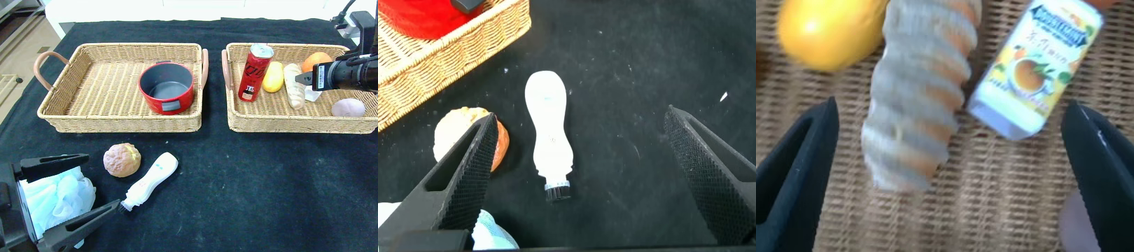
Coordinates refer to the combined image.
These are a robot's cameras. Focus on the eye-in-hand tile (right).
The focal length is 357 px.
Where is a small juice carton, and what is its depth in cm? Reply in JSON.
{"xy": [1035, 60], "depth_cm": 19.5}
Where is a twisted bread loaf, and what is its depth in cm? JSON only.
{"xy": [920, 72], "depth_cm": 17.0}
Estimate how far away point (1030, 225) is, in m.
0.232
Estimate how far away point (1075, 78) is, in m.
0.246
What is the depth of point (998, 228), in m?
0.230
